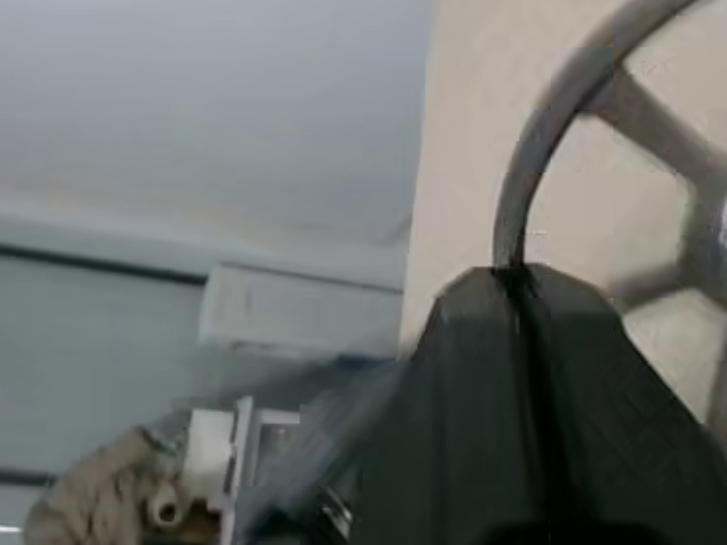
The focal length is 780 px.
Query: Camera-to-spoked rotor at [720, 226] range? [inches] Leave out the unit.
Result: 4
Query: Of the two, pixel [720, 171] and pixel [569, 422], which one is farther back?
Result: pixel [720, 171]
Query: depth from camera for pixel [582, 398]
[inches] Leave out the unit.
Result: 3
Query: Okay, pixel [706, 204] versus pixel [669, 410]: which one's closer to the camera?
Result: pixel [669, 410]
